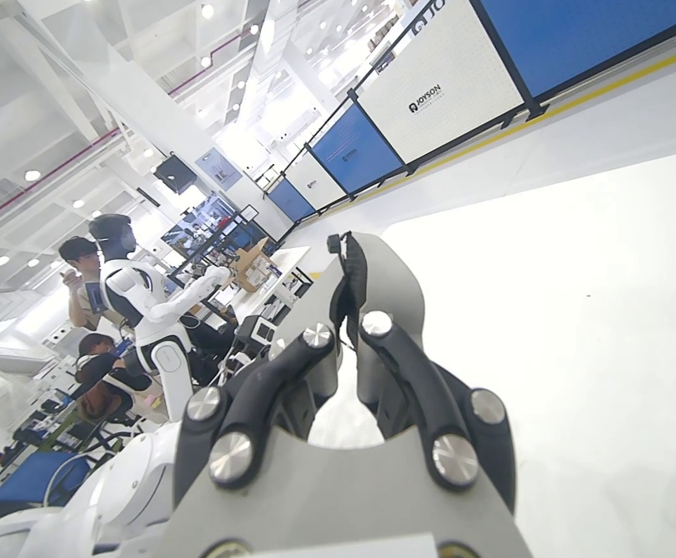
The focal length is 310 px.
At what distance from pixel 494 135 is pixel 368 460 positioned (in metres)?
2.82

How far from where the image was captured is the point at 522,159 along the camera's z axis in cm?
175.0

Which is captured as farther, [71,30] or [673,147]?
[71,30]

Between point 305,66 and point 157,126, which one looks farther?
point 305,66

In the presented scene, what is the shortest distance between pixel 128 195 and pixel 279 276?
648.0 cm

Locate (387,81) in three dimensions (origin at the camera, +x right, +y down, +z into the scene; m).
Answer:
(0.479, -1.824, 2.549)

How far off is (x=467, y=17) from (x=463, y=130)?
2.722ft

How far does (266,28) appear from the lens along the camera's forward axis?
19.216ft

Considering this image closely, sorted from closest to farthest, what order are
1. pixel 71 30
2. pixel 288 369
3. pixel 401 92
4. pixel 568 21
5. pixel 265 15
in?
pixel 288 369 → pixel 568 21 → pixel 401 92 → pixel 71 30 → pixel 265 15

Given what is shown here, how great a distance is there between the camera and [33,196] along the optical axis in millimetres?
5701

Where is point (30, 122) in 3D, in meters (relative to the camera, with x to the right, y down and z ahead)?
(-5.614, -2.885, 5.372)

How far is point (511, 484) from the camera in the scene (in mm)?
62

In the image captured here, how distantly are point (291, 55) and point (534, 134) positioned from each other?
6.30 meters

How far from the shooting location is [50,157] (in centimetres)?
584.3

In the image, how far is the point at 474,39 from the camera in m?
1.91

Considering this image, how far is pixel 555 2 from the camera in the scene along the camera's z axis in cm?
153.9

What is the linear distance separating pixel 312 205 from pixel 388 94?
2.66m

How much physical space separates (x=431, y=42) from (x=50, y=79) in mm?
6286

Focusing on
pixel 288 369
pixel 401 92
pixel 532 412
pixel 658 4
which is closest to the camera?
pixel 288 369

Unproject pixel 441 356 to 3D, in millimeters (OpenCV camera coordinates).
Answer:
(140, 101, 384)

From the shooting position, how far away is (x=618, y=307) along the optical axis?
0.27 metres

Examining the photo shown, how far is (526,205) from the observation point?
0.46 m

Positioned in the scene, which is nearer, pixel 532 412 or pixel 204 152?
pixel 532 412
